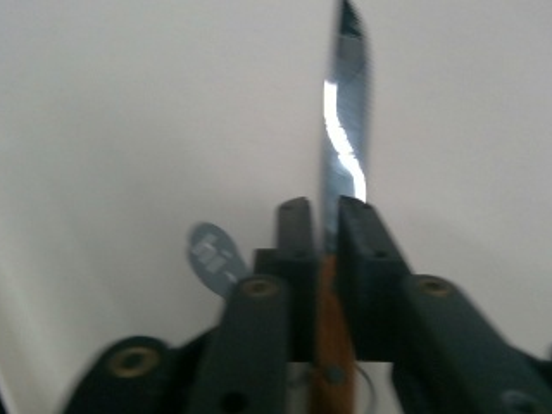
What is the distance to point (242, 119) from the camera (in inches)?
5.90

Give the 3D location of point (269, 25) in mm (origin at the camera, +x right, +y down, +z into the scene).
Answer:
(-2, -76, 156)

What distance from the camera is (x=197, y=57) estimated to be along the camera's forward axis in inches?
6.22

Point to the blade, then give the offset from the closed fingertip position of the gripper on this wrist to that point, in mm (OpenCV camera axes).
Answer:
[345, 130], offset (15, -38, 31)

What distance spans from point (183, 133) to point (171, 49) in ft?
0.129

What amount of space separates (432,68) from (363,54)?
0.027 meters

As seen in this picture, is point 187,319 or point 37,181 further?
point 37,181

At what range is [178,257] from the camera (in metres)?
0.143

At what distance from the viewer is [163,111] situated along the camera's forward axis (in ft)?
0.511

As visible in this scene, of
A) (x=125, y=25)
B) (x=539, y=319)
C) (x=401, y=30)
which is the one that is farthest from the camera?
(x=125, y=25)

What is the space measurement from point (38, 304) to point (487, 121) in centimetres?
18.5

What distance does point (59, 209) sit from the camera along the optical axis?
0.155 meters

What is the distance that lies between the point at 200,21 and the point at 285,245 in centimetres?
12.3

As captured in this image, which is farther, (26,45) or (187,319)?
(26,45)

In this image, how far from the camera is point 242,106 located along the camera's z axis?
0.151 metres

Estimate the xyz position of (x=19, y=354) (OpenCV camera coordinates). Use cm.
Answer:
(-9.9, 5.7, 14.6)

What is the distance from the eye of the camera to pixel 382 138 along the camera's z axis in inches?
5.51

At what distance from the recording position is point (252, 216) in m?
0.142
